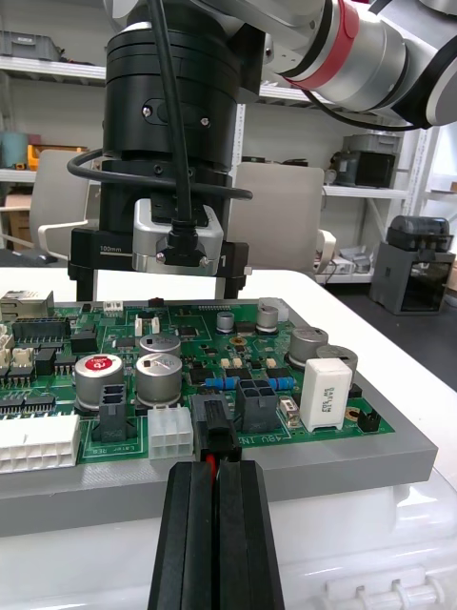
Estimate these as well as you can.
Input: Give an estimate of the distance between the small black plug seen at (216, 431) and the point at (324, 153). Report lengths in centimetres.
Output: about 340.1 centimeters
Input: how much further is the point at (324, 153) than the point at (261, 360) from the cam
Report lengths in centimetres.
Output: about 295.6 centimeters
Input: Looking at this photo, what's the depth of the point at (202, 293) in centimetres?
Output: about 71.6 centimeters
Input: In this picture, how far from the camera is the point at (139, 146) in centimetres?
Output: about 21.0 centimeters
